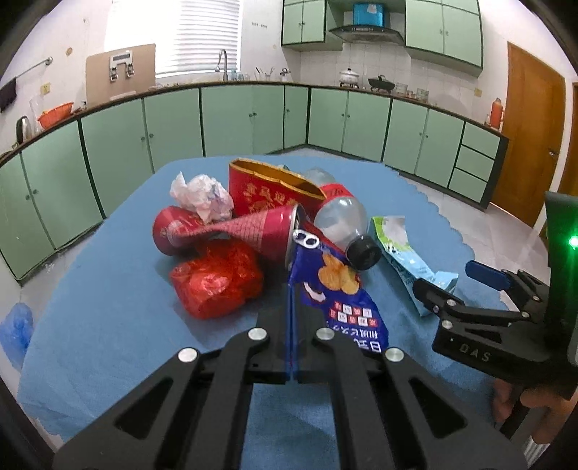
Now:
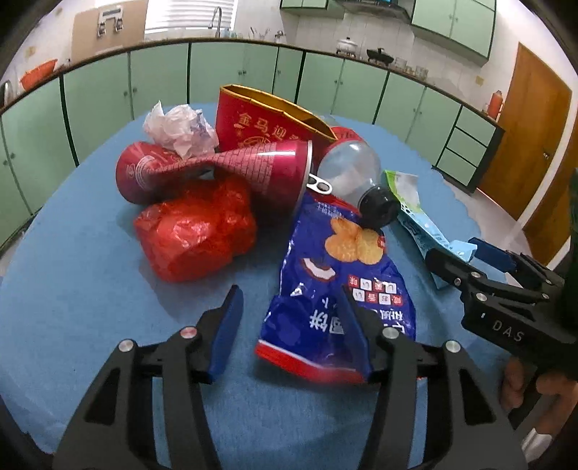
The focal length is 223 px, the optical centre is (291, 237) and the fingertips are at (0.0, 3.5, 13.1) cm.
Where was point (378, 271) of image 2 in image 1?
[356, 299]
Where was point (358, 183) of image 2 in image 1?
[346, 233]
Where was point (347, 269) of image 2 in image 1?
[333, 296]
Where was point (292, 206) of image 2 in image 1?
[283, 260]
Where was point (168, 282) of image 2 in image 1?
[198, 319]
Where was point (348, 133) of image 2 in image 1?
[337, 189]
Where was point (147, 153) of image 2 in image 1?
[175, 218]
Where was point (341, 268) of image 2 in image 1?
[329, 294]
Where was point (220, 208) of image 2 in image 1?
[234, 265]
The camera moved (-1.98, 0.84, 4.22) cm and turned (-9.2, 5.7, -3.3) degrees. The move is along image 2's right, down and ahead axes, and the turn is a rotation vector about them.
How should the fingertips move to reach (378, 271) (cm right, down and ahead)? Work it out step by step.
In image 1: (356, 299)
Lens distortion: small
Without the rotation = (356, 299) rotated by (9.2, -5.7, 3.3) degrees = (328, 264)
Shift in x = 328 - 378 = -50 px
Pixels from centre = 328 - 291 = 37 px
Depth = (focal length * move right - pixels from centre * move ahead) / shift = (223 * (-1.98) - 37 * 4.22) / (-50) = (-441.54 - 156.14) / (-50) = -597.68 / (-50) = 12.0 cm
Right of the camera ≈ 5.0 cm
Down from the camera ≈ 2.0 cm
From the fingertips = (right, down, depth) - fingertips = (5.0, 2.0, 12.0) - (0.0, 3.5, 13.1) = (5.0, -1.5, -1.1) cm
Is that point where the fingertips would close? maybe
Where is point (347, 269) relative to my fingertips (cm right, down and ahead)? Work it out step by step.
In image 1: (333, 296)
Lens distortion: small
Without the rotation = (333, 296) rotated by (9.2, -5.7, 3.3) degrees = (307, 260)
Shift in x = 307 - 347 = -40 px
Pixels from centre = 307 - 291 = 16 px
Depth = (focal length * move right - pixels from centre * move ahead) / shift = (223 * (-1.98) - 16 * 4.22) / (-40) = (-441.54 - 67.52) / (-40) = -509.06 / (-40) = 12.7 cm
Right of the camera = (x - centre x) * depth / focal length = (347 - 291) * 12.7 / 223 = 3.2 cm
Down from the camera = (y - centre y) * depth / focal length = (269 - 237) * 12.7 / 223 = 1.8 cm
From the fingertips = (right, down, depth) - fingertips = (3.2, 1.8, 12.7) - (0.0, 3.5, 13.1) = (3.2, -1.7, -0.4) cm
Is that point where the fingertips would close? maybe
